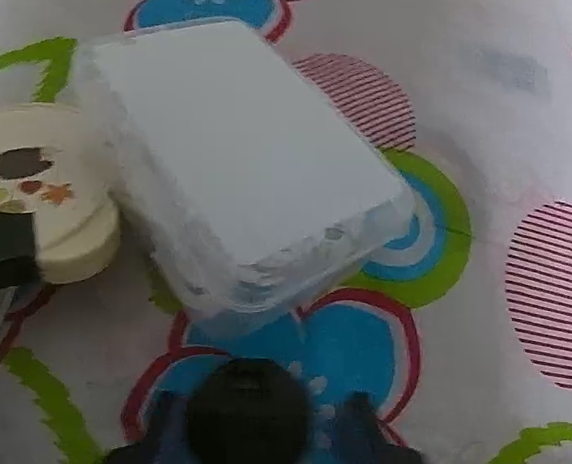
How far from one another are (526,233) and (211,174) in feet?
0.335

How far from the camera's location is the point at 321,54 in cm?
17.5

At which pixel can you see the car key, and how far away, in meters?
[248, 423], 0.111 meters

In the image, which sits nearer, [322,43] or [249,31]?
[249,31]

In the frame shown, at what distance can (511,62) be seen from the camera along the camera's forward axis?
0.181 metres

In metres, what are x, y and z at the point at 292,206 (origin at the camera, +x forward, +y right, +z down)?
(0.108, 0.001, -0.005)

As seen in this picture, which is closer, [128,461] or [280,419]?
[128,461]

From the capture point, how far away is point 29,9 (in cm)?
18.7

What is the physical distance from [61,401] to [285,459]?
0.062 meters

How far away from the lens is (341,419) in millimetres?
108

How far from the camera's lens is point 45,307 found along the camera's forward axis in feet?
0.428

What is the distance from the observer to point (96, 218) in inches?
4.84

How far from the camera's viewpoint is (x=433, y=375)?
5.01 inches

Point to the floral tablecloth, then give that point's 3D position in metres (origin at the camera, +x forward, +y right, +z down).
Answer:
[548,255], at (0.145, 0.085, 0.006)

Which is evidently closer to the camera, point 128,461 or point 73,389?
point 128,461

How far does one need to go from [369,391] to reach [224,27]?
4.38 inches

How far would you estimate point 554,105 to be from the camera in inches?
6.81

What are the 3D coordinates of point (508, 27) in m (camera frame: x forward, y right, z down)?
(0.191, 0.097, -0.091)

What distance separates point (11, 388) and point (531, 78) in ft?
0.702
